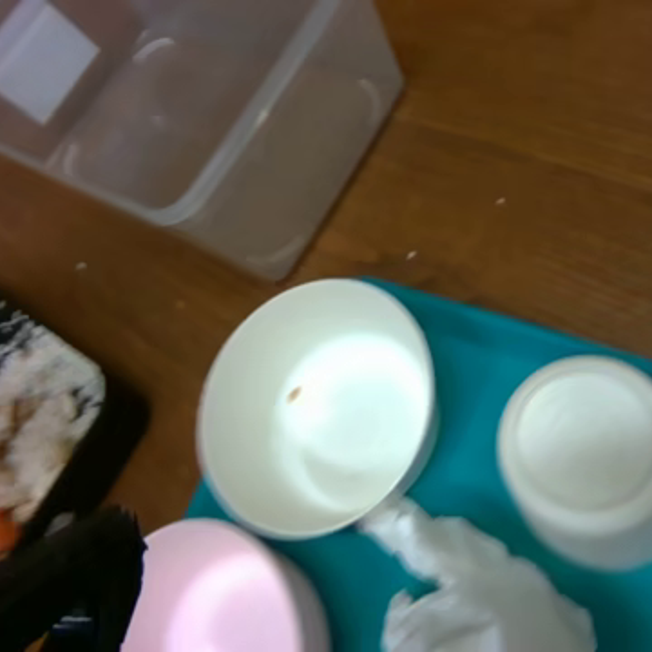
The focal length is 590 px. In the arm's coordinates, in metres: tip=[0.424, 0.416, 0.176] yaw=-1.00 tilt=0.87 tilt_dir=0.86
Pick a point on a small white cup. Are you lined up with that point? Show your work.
Small white cup: at (591, 442)
Where the gripper would land if lowered vertically: (550, 559)
Offset right in the image ≈ 0.025 m
Offset up in the image ≈ 0.033 m
Image right, in the arm's axes = (cos(yaw), sin(yaw)) = (cos(-1.00), sin(-1.00)) = (0.540, -0.841)
Image up, in the arm's axes = (-sin(yaw), cos(yaw)) = (0.841, 0.540)
Move = offset right × image right + offset up × image up = 0.025 × (0.540, -0.841) + 0.033 × (0.841, 0.540) = (0.041, -0.003) m
New position = tip + move = (0.424, 0.416) + (0.041, -0.003) = (0.465, 0.413) m
Length of the move = √(0.041² + (-0.003)²) = 0.041 m
Lined up (within 0.02 m)? 0.041 ≥ 0.02, so no
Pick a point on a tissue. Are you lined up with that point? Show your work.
Tissue: at (495, 609)
Where the gripper would land if lowered vertically: (550, 559)
Offset right in the image ≈ -0.016 m
Offset up in the image ≈ -0.017 m
Image right, in the arm's axes = (cos(yaw), sin(yaw)) = (cos(-1.00), sin(-1.00)) = (0.540, -0.841)
Image up, in the arm's axes = (-sin(yaw), cos(yaw)) = (0.841, 0.540)
Move = offset right × image right + offset up × image up = -0.016 × (0.540, -0.841) + (-0.017) × (0.841, 0.540) = (-0.023, 0.004) m
New position = tip + move = (0.424, 0.416) + (-0.023, 0.004) = (0.401, 0.420) m
Length of the move = √((-0.023)² + 0.004²) = 0.023 m
Lined up (within 0.02 m)? 0.023 ≥ 0.02, so no
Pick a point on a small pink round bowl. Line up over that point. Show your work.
Small pink round bowl: at (229, 600)
Where the gripper would land if lowered vertically: (550, 559)
Offset right in the image ≈ -0.160 m
Offset up in the image ≈ -0.020 m
Image right, in the arm's axes = (cos(yaw), sin(yaw)) = (cos(-1.00), sin(-1.00)) = (0.540, -0.841)
Image up, in the arm's axes = (-sin(yaw), cos(yaw)) = (0.841, 0.540)
Move = offset right × image right + offset up × image up = -0.160 × (0.540, -0.841) + (-0.020) × (0.841, 0.540) = (-0.103, 0.124) m
New position = tip + move = (0.424, 0.416) + (-0.103, 0.124) = (0.321, 0.540) m
Length of the move = √((-0.103)² + 0.124²) = 0.161 m
Lined up before moving (within 0.02 m)? 0.161 ≥ 0.02, so no
